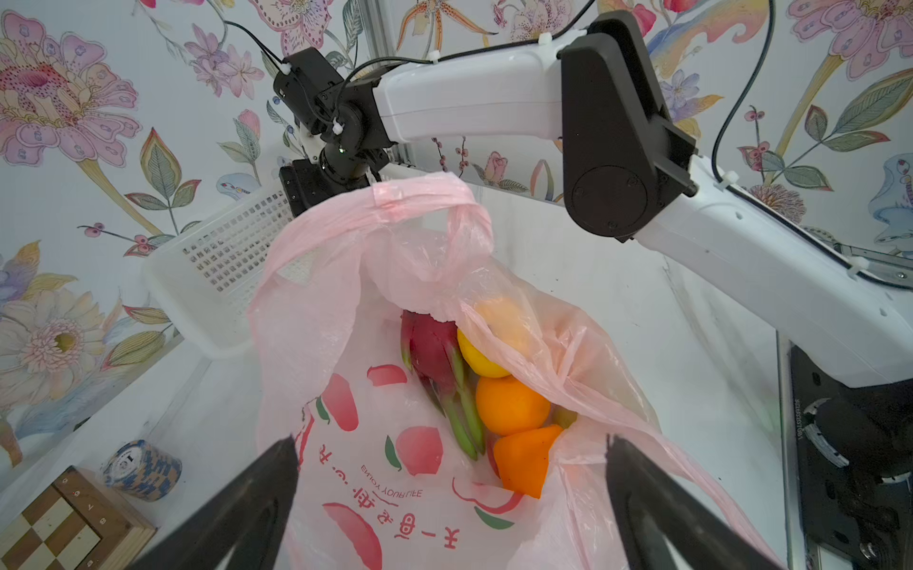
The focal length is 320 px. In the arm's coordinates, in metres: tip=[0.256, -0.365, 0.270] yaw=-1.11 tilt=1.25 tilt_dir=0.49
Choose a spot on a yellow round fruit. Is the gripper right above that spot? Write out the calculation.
Yellow round fruit: at (481, 359)
Spot straight below the gripper: (478, 548)
Gap right in the picture ≈ 0.013 m
Gap up in the picture ≈ 0.129 m
Picture right, in the arm's axes = (cos(yaw), sin(yaw)) = (cos(-1.11), sin(-1.11)) = (0.445, -0.896)
Picture up, in the arm's axes = (-sin(yaw), cos(yaw)) = (0.896, 0.445)
Move = gap right × picture right + gap up × picture up = 0.013 × (0.445, -0.896) + 0.129 × (0.896, 0.445) = (0.121, 0.046) m
Target = tip + move = (0.256, -0.365) + (0.121, 0.046) = (0.377, -0.319) m
Distance to move = √(0.121² + 0.046²) = 0.129 m
Lined up (within 0.02 m)? 0.129 ≥ 0.02, so no
